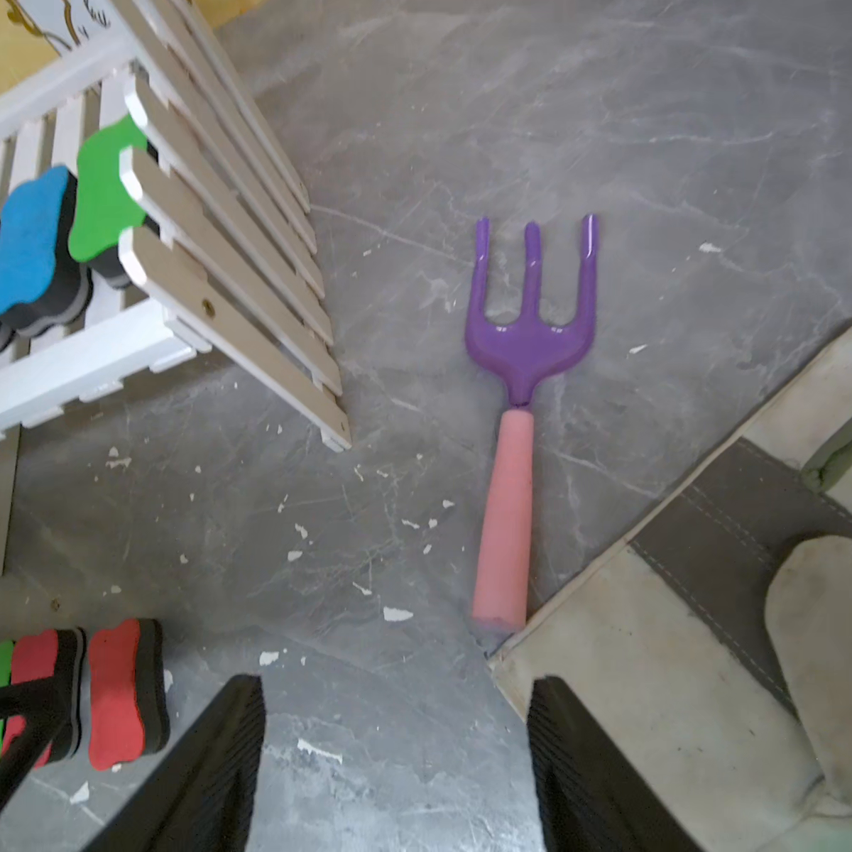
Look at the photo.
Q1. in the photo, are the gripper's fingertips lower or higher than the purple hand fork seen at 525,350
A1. In the photo, the gripper's fingertips appear lower than the purple hand fork seen at 525,350.

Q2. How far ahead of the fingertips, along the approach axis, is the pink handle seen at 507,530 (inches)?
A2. The pink handle seen at 507,530: 5.0 inches.

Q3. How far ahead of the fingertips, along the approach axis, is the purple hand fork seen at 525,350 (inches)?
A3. The purple hand fork seen at 525,350: 7.9 inches.

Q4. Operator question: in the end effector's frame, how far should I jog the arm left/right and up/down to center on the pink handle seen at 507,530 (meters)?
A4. You'd move 0.057 meters to the right and 0.058 meters down.

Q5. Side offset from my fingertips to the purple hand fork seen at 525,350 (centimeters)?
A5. Looks like 7.7 centimeters to the right.

